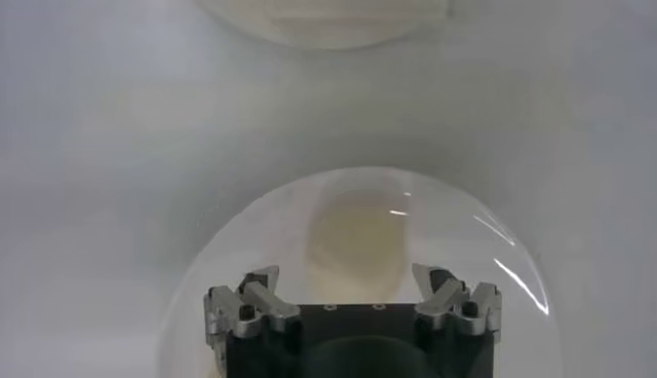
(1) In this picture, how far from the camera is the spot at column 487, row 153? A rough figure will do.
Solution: The spot at column 487, row 153 appears at a camera distance of 28 centimeters.
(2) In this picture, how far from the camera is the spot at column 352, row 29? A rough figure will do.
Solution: The spot at column 352, row 29 appears at a camera distance of 27 centimeters.
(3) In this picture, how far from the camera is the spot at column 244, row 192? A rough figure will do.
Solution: The spot at column 244, row 192 appears at a camera distance of 27 centimeters.
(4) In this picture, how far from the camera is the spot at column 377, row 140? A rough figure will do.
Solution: The spot at column 377, row 140 appears at a camera distance of 28 centimeters.
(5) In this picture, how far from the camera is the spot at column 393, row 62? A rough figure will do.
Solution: The spot at column 393, row 62 appears at a camera distance of 28 centimeters.
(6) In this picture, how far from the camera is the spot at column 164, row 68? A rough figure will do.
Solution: The spot at column 164, row 68 appears at a camera distance of 27 centimeters.
